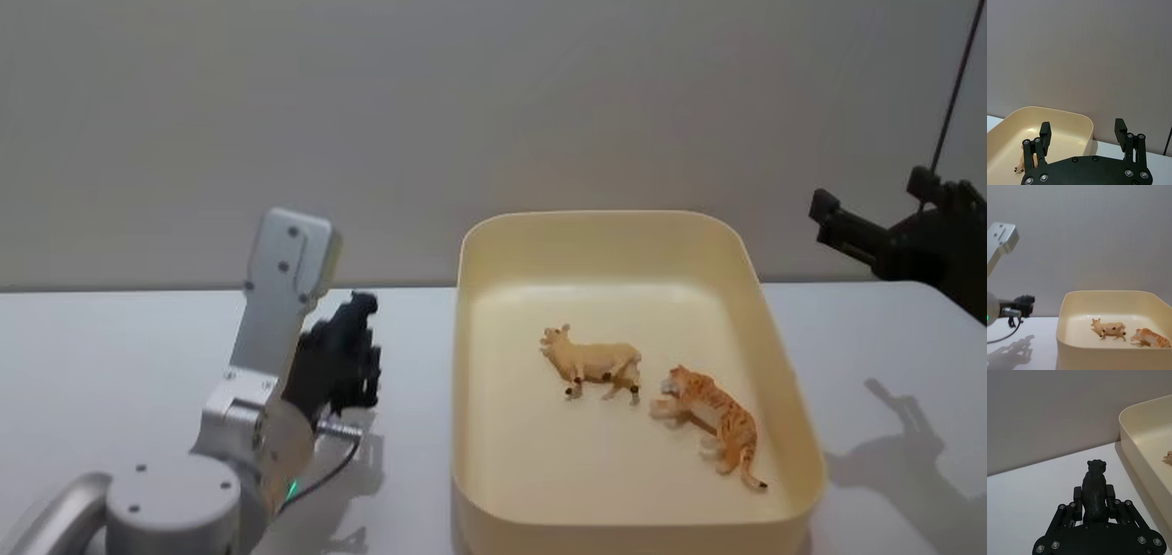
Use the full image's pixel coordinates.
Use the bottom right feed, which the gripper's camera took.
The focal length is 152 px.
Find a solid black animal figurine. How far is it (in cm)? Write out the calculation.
Position in the image: (1095, 493)
Edge pixels: (1082, 491), (1106, 490)
Span in pixels = sqrt((1106 - 1082)^2 + (491 - 490)^2) = 24 px
Actual span ≈ 2.5 cm
Depth = focal length * actual span / span in pixels = 152 * 2.5 / 24 = 15.8 cm
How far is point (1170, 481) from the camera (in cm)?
26.3
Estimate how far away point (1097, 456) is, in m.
0.333
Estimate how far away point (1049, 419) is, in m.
0.273
